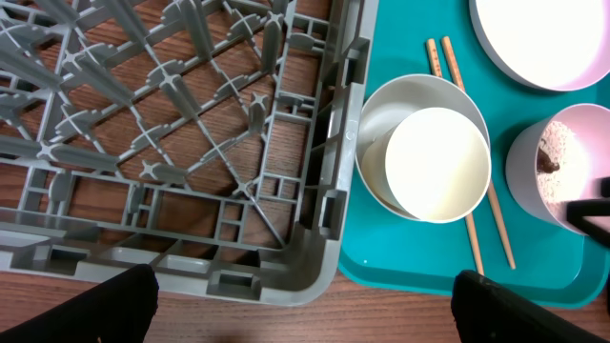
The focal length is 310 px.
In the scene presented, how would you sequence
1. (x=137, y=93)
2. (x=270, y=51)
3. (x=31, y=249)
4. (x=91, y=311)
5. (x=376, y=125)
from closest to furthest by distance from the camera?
(x=91, y=311)
(x=31, y=249)
(x=270, y=51)
(x=137, y=93)
(x=376, y=125)

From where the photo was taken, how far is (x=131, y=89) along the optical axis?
257mm

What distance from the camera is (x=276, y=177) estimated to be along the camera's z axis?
10.19 inches

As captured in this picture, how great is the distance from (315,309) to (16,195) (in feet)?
0.846

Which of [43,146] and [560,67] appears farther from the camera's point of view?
[560,67]

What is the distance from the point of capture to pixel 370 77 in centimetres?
29.2

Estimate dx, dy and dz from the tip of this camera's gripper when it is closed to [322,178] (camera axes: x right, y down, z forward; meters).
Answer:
(0.012, -0.030, 0.115)

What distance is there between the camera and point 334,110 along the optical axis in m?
0.214

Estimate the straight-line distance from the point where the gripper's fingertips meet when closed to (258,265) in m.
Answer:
0.132

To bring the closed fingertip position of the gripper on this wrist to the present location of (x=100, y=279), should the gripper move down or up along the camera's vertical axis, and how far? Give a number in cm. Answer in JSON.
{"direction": "down", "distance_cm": 2.1}

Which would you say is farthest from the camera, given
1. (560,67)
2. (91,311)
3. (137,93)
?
(560,67)

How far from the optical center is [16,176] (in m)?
0.238

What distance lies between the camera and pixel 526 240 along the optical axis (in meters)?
0.313

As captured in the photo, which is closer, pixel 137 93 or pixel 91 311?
pixel 91 311

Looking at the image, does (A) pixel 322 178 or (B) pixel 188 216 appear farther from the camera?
(B) pixel 188 216

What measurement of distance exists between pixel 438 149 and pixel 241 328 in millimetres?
215

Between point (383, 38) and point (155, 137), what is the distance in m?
0.224

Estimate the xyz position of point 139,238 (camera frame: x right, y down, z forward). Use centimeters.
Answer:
(-12.8, 5.1, 23.8)

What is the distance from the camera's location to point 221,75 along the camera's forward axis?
25.5 cm

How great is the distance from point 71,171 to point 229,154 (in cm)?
11.8

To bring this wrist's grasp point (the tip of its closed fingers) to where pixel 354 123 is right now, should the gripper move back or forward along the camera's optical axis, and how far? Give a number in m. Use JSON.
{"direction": "forward", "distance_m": 0.088}

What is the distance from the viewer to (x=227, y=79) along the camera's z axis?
244 millimetres

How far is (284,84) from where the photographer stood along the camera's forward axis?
0.278 metres

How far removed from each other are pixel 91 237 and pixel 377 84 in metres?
0.269

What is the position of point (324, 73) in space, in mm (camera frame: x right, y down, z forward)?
(16, -84, 263)

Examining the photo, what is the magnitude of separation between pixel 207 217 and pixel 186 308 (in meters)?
0.077

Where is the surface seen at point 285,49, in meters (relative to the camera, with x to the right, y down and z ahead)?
(-0.018, -0.106, 0.266)
